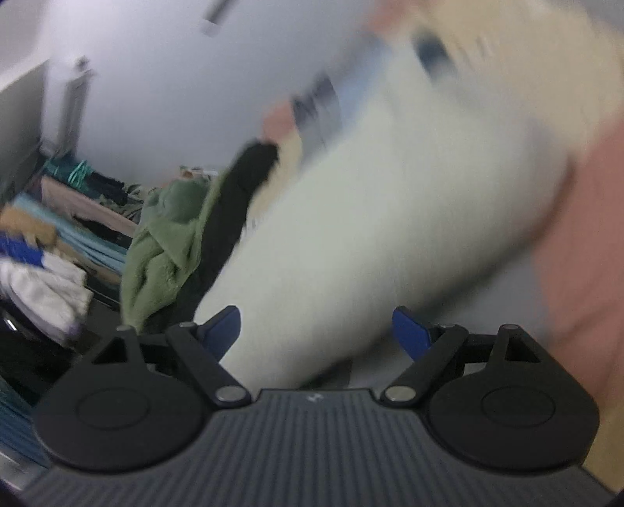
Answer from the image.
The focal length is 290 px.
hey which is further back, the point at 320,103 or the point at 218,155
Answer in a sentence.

When the point at 320,103 and the point at 218,155 are compared by camera distance, the farther is the point at 218,155.

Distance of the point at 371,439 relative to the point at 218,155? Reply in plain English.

Straight-line distance, the point at 218,155 to the point at 371,439: 2.25 m.

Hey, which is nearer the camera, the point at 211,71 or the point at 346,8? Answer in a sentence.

In the depth comparison of the point at 211,71 and the point at 346,8, the closer one is the point at 346,8.

